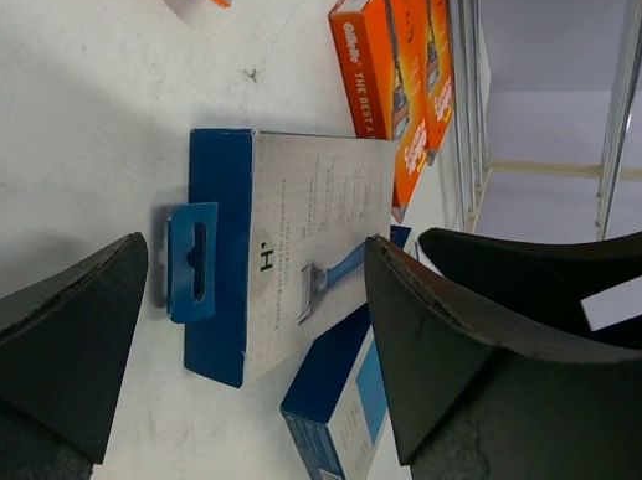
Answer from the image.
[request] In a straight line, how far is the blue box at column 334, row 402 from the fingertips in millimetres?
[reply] I estimate 203 millimeters.
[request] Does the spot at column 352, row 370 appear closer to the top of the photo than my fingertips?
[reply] No.
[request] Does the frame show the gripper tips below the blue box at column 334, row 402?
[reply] No.
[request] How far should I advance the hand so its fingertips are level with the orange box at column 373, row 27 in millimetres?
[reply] 207 millimeters from the fingertips.
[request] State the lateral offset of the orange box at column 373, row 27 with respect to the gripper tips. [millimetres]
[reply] Maybe 68 millimeters to the right.
